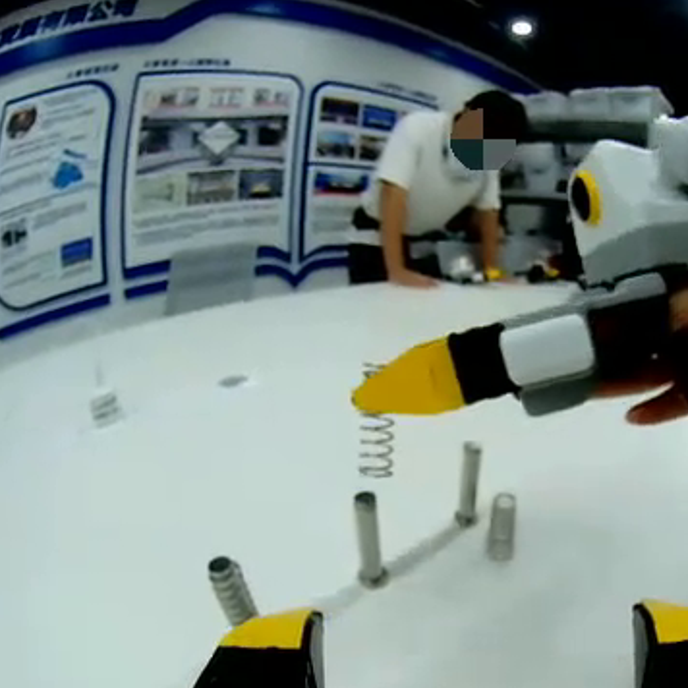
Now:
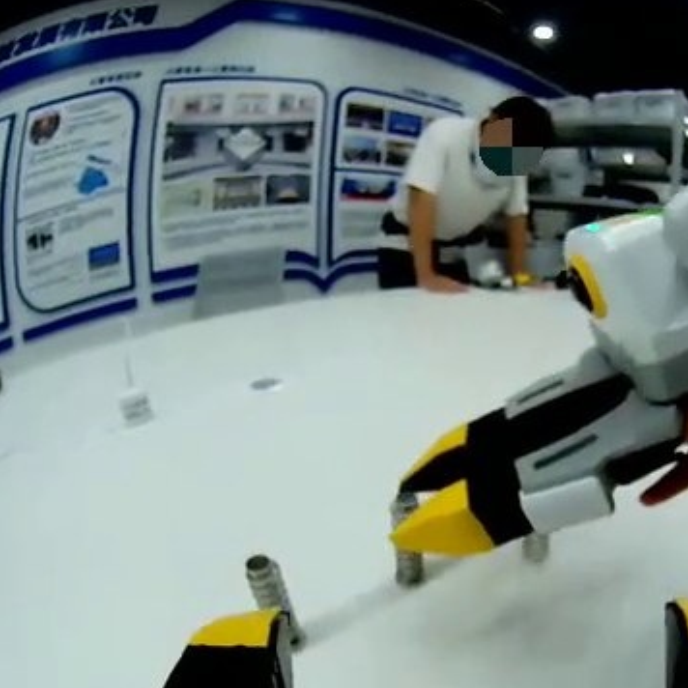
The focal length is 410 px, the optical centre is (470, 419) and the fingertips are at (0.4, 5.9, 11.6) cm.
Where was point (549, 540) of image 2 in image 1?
[514, 539]
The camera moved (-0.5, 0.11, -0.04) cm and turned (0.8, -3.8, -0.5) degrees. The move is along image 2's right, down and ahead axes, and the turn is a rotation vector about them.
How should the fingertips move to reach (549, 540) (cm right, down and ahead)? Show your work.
Same point in image 1: (514, 539)
Lens distortion: small
Corrected for the turn = (514, 539) rotated by (-0.8, 3.8, 0.5) degrees = (541, 547)
Parallax in x = 541 - 549 = -8 px, too small to triangulate
Depth by eye ~ 25.7 cm
Right of the camera ~ 5.2 cm
Down from the camera ~ 7.9 cm
From the fingertips = (right, down, depth) - fingertips = (5.2, 7.9, 25.7) - (0.4, 5.9, 11.6) = (4.8, 2.0, 14.1) cm
Between the fingers? no
